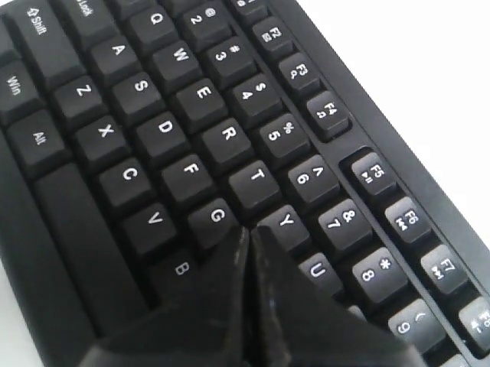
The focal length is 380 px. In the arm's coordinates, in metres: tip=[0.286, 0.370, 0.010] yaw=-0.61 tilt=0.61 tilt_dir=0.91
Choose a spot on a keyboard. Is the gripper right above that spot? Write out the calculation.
Keyboard: at (169, 122)
Where the gripper would land: (248, 273)
Offset right in the picture ~ -0.029 m
Offset up in the picture ~ 0.052 m
Picture right, in the arm's axes = (cos(yaw), sin(yaw)) = (cos(-0.61), sin(-0.61)) = (0.820, -0.573)
Picture up, in the arm's axes = (-sin(yaw), cos(yaw)) = (0.573, 0.820)
Move = offset right * picture right + offset up * picture up = -0.029 * (0.820, -0.573) + 0.052 * (0.573, 0.820) = (0.006, 0.059) m
Target = tip + move = (0.286, 0.370) + (0.006, 0.059) = (0.292, 0.429) m
Distance to move = sqrt(0.006**2 + 0.059**2) = 0.059 m
Lined up (within 0.02 m)? 0.059 >= 0.02, so no
